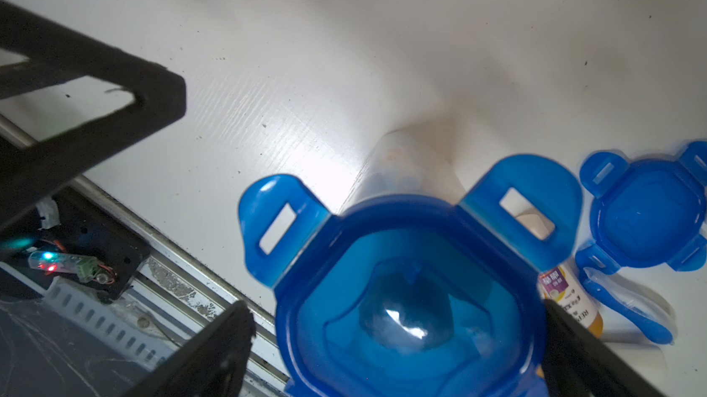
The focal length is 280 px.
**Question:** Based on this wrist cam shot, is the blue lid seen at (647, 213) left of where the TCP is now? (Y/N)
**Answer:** N

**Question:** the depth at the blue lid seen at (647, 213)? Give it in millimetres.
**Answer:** 230 mm

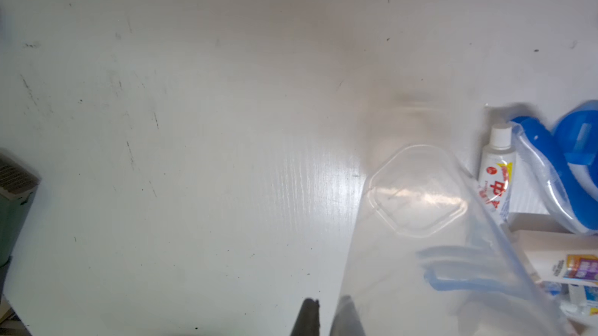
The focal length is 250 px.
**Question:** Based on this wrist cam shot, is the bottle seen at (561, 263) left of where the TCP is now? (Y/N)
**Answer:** N

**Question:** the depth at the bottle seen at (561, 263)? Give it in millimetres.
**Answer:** 185 mm

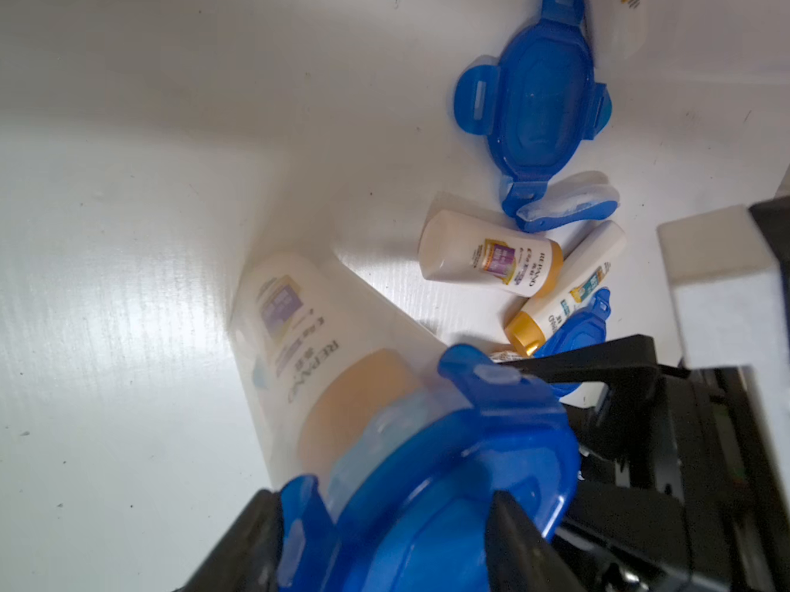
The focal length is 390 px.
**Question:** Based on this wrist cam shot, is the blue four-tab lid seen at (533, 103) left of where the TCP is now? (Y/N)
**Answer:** N

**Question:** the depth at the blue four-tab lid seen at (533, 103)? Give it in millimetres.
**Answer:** 231 mm

